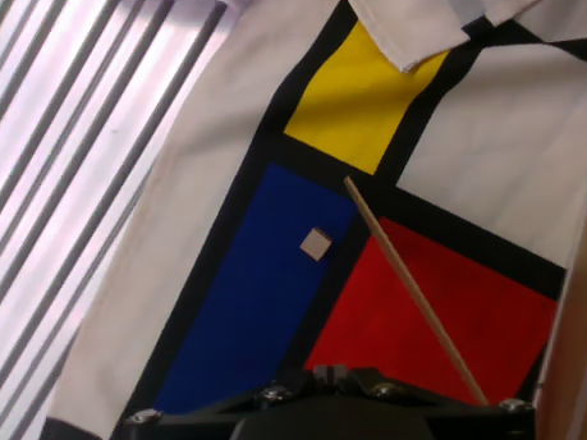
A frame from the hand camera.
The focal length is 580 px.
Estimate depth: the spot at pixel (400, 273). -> I'd say 48.6 cm.
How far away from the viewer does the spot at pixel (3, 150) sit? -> Roughly 53.7 cm from the viewpoint.
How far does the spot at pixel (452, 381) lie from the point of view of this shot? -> 49.5 cm.
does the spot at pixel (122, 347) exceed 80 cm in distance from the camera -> no
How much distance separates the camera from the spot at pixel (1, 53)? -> 52.7 cm.
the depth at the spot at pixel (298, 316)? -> That's 51.1 cm.
